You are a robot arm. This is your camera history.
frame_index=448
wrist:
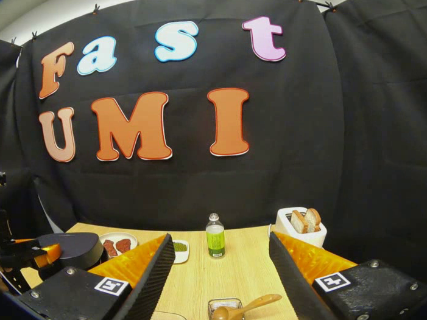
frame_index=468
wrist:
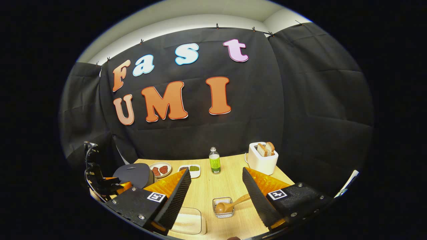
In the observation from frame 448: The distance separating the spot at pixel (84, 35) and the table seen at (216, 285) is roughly 55 inches.
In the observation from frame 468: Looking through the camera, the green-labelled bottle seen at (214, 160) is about 23 inches away.
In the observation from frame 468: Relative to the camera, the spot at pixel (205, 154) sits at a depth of 34 inches.
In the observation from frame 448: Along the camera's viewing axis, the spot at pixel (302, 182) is 34 inches out.
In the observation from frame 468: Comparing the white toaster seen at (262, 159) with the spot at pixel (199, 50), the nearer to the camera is the white toaster seen at (262, 159).
